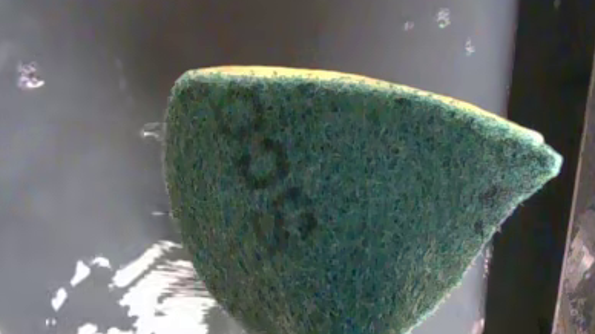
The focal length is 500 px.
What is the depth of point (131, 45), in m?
0.151
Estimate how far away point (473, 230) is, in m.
0.082
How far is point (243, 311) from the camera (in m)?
0.094
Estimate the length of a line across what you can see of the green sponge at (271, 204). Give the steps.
Actual size: about 5.8 cm
Edges: (166, 139), (434, 305)
Size in the image = sqrt((434 - 166)^2 + (305 - 139)^2) = 315 px
